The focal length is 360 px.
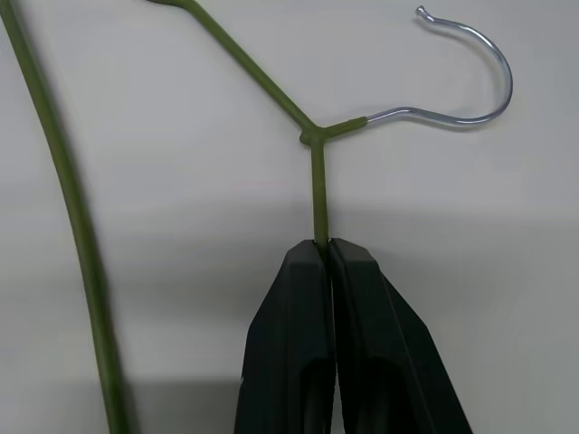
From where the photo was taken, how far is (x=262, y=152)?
108mm

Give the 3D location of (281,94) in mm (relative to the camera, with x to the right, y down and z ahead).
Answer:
(-2, -38, 110)

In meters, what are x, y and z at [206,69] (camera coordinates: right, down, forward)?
(-0.025, -0.047, 0.112)

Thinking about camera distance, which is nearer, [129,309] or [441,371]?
[441,371]

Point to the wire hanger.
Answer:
[313, 136]

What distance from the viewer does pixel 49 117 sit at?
0.10 m

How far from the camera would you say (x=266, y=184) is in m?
0.11

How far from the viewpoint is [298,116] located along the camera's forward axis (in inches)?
4.26

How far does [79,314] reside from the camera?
9.5cm

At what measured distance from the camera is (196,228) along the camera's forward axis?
0.10 meters

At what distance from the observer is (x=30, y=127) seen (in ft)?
0.34

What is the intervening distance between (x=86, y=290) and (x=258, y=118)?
6.9 cm

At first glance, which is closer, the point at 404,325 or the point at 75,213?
the point at 404,325

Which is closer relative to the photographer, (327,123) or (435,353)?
(435,353)

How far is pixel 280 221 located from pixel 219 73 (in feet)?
0.17

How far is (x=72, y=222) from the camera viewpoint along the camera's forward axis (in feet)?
0.32

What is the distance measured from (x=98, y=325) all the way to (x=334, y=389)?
6.4cm

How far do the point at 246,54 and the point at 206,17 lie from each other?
19 millimetres
